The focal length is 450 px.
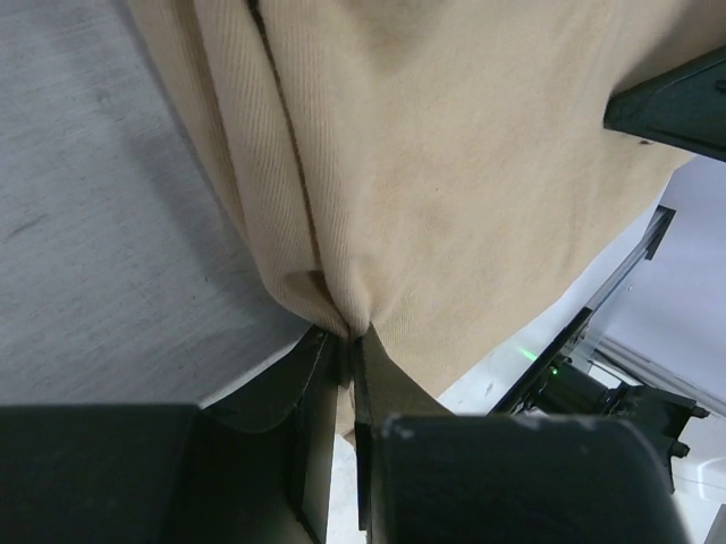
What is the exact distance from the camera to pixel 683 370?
0.710 meters

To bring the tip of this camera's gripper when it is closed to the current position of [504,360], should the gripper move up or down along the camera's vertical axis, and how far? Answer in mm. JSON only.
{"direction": "down", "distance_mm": 51}

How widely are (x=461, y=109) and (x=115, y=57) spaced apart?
3.98 inches

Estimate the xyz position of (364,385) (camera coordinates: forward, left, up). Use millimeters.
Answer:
(88, -1, -22)

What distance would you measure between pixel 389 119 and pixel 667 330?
0.752 metres

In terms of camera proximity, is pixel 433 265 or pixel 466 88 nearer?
pixel 466 88

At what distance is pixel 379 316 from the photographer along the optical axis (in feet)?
0.530

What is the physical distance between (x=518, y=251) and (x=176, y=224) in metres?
0.178

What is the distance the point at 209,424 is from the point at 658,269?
2.463 feet

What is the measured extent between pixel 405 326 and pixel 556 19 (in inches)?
4.89

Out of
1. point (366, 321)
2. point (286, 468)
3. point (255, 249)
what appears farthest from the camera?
point (366, 321)

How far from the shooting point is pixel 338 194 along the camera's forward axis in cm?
11.1

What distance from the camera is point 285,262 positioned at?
11.2 centimetres

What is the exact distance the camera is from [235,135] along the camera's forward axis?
0.092 m

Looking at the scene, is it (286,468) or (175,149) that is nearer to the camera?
(286,468)

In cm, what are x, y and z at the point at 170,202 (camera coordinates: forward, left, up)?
(9.3, 4.0, 1.6)

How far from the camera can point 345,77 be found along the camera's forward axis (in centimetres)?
10.3

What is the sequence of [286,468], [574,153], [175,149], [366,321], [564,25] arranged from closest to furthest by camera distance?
[286,468] → [175,149] → [366,321] → [564,25] → [574,153]

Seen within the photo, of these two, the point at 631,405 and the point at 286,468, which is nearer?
the point at 286,468

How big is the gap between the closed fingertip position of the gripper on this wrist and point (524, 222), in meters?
0.114

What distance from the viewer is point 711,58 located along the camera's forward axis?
6.30 inches

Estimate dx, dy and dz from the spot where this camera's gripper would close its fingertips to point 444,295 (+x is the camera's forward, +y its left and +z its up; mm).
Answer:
(46, -42, 9)

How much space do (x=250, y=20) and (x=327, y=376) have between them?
86 mm

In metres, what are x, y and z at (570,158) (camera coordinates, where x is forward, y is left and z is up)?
(0.211, -0.101, 0.057)

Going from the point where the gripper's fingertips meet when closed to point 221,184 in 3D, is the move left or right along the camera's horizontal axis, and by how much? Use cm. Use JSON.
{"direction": "left", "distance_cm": 2.5}

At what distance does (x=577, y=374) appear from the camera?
0.472 m

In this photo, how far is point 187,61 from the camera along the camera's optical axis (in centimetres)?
8.0
